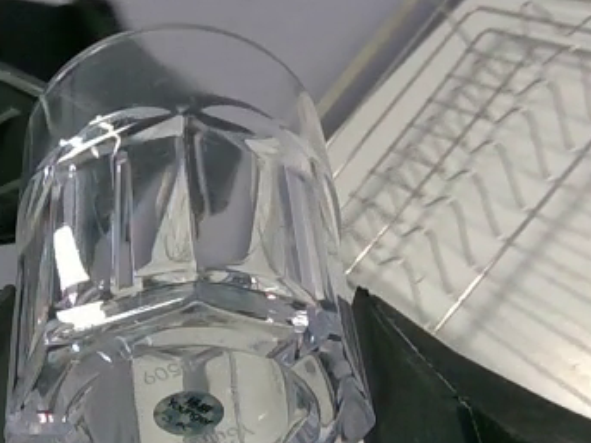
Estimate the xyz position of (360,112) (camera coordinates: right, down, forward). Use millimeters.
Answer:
(70, -120, 764)

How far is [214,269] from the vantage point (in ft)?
0.367

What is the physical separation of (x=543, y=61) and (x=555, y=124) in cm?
7.8

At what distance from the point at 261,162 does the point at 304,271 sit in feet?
0.085

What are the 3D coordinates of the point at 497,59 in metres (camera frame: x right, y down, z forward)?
(0.195, -0.159, 0.691)

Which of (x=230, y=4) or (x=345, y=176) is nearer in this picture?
(x=230, y=4)

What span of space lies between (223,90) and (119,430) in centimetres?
7.3

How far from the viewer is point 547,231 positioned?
0.570 meters

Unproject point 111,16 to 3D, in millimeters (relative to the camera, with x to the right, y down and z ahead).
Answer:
(-80, -89, 287)

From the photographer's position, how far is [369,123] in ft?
2.449

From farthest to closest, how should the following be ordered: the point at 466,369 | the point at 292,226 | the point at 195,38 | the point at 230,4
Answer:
the point at 230,4 > the point at 195,38 > the point at 292,226 > the point at 466,369

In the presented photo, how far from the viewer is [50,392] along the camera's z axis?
0.364ft

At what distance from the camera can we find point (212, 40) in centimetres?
16.1

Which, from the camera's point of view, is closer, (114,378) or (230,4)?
(114,378)

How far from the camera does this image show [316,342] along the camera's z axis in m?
0.112

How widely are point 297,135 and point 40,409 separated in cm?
7.7

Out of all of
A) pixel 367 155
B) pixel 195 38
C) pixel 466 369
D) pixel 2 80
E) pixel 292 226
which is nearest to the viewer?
pixel 466 369

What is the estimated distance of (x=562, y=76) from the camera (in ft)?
2.094

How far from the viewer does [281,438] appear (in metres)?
0.126

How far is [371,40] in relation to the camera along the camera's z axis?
2.560ft

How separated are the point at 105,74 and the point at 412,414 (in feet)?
0.317

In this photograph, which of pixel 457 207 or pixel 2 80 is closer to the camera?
pixel 2 80

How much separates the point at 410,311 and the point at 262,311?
0.508 m
